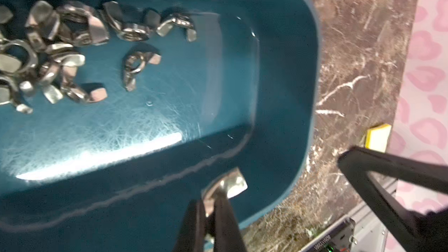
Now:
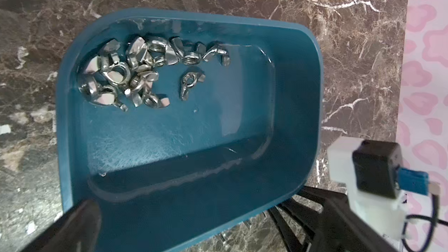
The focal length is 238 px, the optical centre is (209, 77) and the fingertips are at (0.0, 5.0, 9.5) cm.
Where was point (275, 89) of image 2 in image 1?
[259, 69]
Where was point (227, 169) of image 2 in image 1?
[196, 172]
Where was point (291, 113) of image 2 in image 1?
[280, 98]
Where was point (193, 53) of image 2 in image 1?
[137, 25]
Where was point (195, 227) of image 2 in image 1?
out of view
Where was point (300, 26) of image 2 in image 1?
out of view
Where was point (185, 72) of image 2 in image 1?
[130, 52]
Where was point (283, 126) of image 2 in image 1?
[269, 114]
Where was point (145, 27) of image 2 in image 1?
out of view
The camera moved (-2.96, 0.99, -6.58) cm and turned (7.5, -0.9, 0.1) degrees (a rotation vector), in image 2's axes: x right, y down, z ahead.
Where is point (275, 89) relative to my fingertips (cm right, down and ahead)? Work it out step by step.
In image 1: (259, 69)
Lens distortion: small, but non-square pixels can throw off triangulation
Depth ≈ 29.7 cm
Right of the camera ≈ 8.4 cm
Down from the camera ≈ 1.4 cm
From the fingertips = (right, down, depth) - fingertips = (8.4, 1.4, 29.7) - (0.0, 5.0, 9.5) = (8.4, -3.6, 20.2) cm
Between the fingers? no
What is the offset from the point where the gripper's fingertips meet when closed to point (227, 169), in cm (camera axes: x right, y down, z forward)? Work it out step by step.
In image 1: (196, 172)
Lens distortion: small
Without the rotation = (196, 172) rotated by (-7.5, 0.9, -0.1) degrees = (199, 210)
Disparity in y = 210 - 169 = 41 px
Pixels from centre = 210 - 77 = 133 px
Depth = (focal length × move down - pixels from centre × move ahead) / disparity = (238 × 0.99 - 133 × (-6.58)) / 41 = (235.62 - (-875.14)) / 41 = 1110.76 / 41 = 27.1 cm
Right of the camera ≈ 2.1 cm
Down from the camera ≈ 9.8 cm
From the fingertips = (right, down, depth) - fingertips = (2.1, 9.8, 27.1) - (0.0, 5.0, 9.5) = (2.1, 4.8, 17.6) cm
Between the fingers? no
